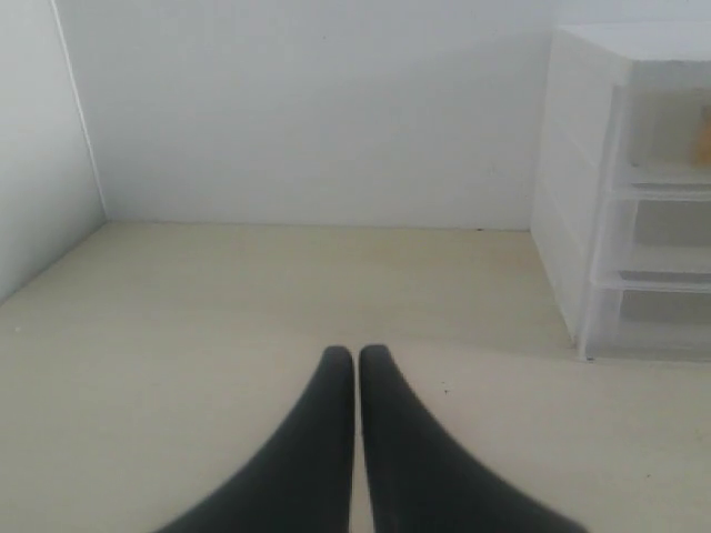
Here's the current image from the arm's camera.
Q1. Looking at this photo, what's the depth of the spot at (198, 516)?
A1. Depth: 2.4 inches.

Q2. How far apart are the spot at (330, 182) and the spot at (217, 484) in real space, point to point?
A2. roughly 15.7 inches

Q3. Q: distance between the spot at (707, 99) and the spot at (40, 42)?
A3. 24.9 inches

